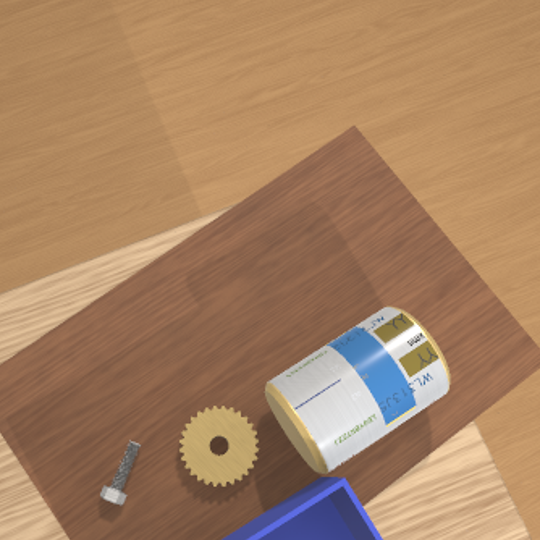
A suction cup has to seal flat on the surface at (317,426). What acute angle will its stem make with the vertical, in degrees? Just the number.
10
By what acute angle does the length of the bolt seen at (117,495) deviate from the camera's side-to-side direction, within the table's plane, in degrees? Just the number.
69
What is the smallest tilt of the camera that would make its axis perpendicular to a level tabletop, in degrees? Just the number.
17
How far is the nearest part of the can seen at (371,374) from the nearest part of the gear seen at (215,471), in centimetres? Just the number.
1.8
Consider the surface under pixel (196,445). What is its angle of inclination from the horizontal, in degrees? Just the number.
0
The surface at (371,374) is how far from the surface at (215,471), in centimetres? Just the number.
13.2
